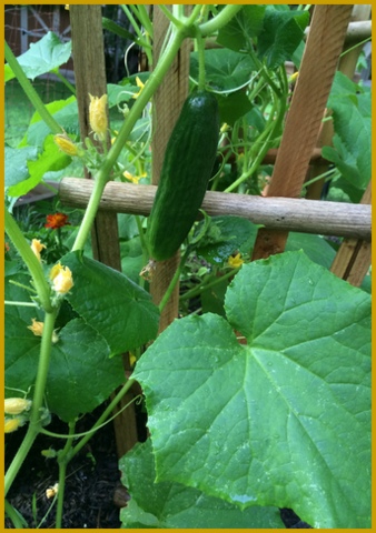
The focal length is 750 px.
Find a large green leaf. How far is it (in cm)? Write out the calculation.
Position in the image: (269, 394)
Edge pixels: (265, 261), (274, 505)
Size in the image = sqrt((274 - 265)^2 + (505 - 261)^2) = 244 px
Physical size ≈ 21.5 cm
Distance from the camera = focal length * physical size / size in the image = 750 * 21.5 / 244 = 66.1 cm
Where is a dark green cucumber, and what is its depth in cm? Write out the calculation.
Position in the image: (185, 176)
Edge pixels: (158, 260), (207, 93)
Size in the image = sqrt((207 - 158)^2 + (260 - 93)^2) = 174 px
Physical size ≈ 17.5 cm
Distance from the camera = focal length * physical size / size in the image = 750 * 17.5 / 174 = 75.4 cm
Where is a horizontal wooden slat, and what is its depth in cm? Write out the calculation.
Position in the image: (235, 207)
Edge pixels: (59, 189), (368, 222)
Size in the image = sqrt((368 - 59)^2 + (222 - 189)^2) = 311 px
Physical size ≈ 34.5 cm
Distance from the camera = focal length * physical size / size in the image = 750 * 34.5 / 311 = 83.2 cm
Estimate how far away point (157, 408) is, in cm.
64.6
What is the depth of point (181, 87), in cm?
78.9
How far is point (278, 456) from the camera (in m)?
0.644
